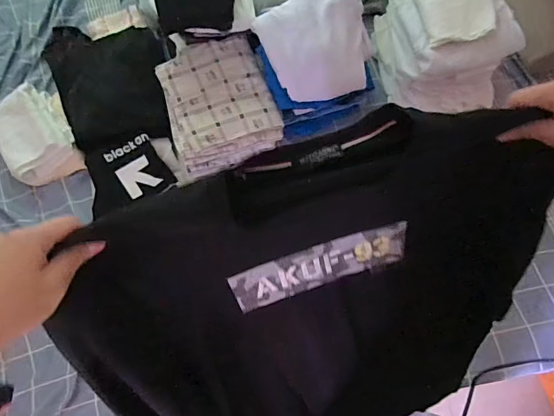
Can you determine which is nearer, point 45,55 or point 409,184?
point 409,184

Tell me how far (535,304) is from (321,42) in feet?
2.79

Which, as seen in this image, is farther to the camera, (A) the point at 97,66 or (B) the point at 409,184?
(A) the point at 97,66

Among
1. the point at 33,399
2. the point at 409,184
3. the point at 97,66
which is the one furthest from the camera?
the point at 97,66

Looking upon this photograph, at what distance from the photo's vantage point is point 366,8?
1228 millimetres

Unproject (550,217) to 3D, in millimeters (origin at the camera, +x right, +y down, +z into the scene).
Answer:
(734, 25, 1027)

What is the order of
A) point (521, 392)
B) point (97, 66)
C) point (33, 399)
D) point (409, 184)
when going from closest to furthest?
point (409, 184)
point (33, 399)
point (97, 66)
point (521, 392)

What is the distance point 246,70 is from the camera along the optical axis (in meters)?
1.05

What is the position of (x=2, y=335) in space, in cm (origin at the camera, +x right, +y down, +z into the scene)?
(-21.7, 10.2, 32.6)

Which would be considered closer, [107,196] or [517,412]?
[107,196]

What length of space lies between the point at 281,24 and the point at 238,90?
19.0 cm

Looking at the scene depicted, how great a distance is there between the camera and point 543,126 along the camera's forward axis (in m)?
0.39

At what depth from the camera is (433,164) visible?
713 mm

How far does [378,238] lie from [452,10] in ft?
2.37

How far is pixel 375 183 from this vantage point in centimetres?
76.0

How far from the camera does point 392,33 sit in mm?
1098

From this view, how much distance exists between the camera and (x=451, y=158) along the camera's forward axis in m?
0.70

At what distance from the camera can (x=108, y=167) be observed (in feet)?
3.61

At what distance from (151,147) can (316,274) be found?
0.75 meters

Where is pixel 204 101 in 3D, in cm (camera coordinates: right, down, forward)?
(-17.8, -26.5, 103.7)

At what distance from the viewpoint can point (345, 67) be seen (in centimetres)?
99.4

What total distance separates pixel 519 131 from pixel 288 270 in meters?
0.29

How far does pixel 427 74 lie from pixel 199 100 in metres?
0.57
